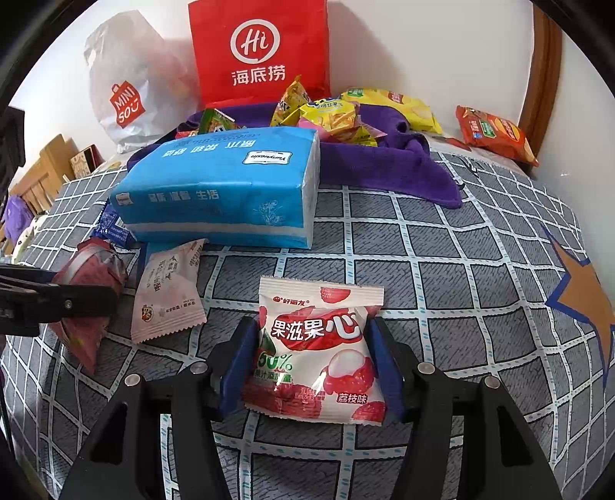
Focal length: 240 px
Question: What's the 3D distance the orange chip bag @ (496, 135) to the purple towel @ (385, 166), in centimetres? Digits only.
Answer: 34.5

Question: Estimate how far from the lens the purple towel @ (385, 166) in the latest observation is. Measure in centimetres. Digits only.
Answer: 18.7

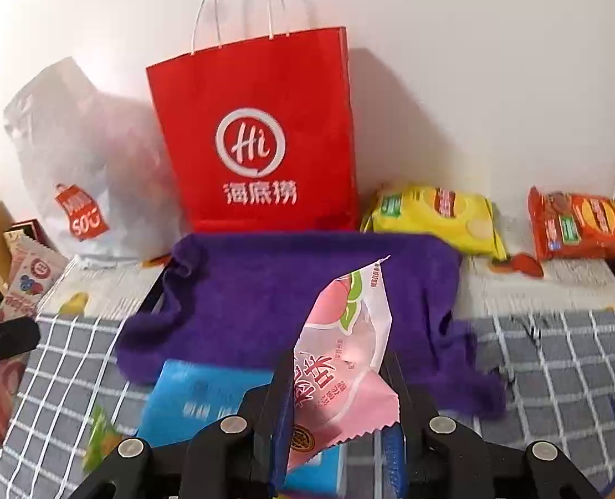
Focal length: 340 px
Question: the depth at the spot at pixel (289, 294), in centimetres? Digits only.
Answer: 38.6

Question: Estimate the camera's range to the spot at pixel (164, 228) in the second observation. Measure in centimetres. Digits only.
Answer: 46.7

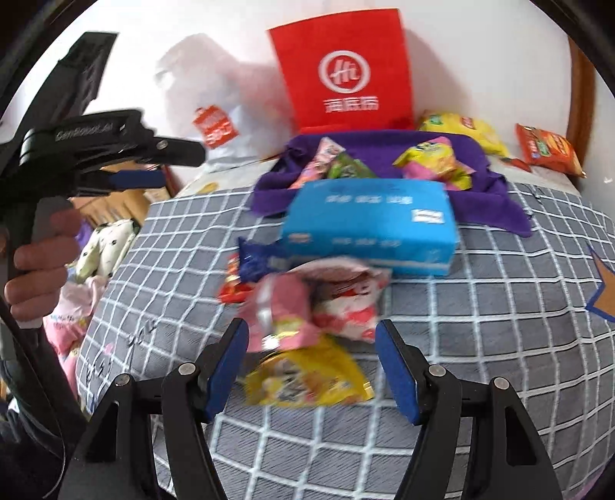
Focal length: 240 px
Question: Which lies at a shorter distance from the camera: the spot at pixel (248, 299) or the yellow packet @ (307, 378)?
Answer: yellow packet @ (307, 378)

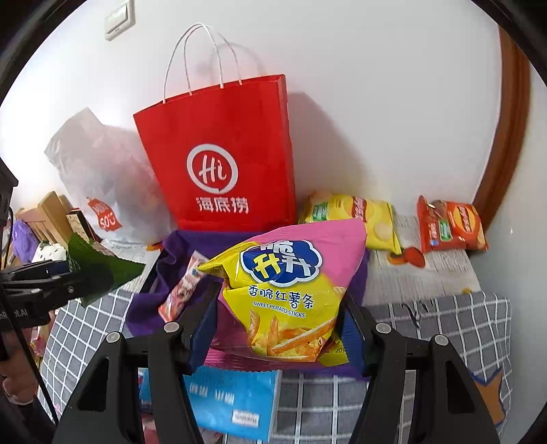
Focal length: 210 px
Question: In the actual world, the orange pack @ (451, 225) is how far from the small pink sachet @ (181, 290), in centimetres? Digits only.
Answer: 51.0

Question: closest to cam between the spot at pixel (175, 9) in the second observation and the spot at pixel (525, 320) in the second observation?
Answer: spot at pixel (525, 320) in the second observation

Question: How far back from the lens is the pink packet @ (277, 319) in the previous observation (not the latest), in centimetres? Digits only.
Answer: 15.3

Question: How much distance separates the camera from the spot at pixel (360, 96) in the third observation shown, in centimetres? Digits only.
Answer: 33.7

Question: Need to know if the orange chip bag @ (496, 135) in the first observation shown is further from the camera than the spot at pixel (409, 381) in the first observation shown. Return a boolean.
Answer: True

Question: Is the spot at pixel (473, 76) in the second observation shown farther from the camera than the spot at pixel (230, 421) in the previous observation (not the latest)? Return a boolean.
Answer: True

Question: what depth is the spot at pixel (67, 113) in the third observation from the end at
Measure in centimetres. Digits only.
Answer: 32.5

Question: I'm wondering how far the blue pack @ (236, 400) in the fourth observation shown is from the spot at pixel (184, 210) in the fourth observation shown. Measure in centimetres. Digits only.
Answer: 31.8

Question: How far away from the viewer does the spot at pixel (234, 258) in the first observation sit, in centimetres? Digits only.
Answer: 15.4

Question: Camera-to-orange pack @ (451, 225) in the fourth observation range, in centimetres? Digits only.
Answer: 31.9

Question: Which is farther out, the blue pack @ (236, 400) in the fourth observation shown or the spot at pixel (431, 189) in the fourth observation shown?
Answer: spot at pixel (431, 189) in the fourth observation shown

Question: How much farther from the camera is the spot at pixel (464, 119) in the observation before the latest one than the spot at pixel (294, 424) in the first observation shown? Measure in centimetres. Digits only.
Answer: 25.9

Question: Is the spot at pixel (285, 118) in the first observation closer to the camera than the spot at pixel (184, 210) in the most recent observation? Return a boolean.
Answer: True

